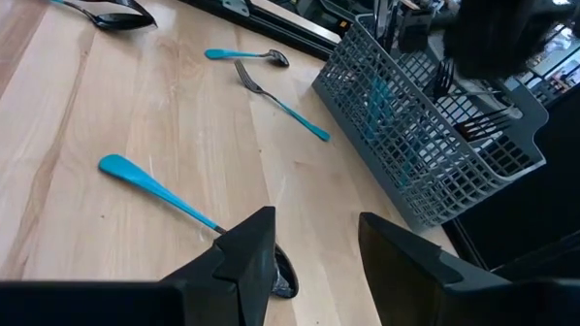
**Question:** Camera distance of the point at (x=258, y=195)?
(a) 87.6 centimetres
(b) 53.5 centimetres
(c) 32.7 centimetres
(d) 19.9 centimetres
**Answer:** (c)

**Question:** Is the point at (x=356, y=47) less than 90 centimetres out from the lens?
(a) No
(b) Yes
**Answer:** (b)

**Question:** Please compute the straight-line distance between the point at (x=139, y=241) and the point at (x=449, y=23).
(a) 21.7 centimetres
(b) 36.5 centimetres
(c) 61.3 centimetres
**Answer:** (b)

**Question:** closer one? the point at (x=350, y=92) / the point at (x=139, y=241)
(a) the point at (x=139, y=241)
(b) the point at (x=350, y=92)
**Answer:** (a)

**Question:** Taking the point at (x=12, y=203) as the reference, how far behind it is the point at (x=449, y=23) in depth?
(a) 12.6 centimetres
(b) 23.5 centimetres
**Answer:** (a)

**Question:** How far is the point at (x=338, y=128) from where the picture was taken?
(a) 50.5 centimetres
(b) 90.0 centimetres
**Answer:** (a)

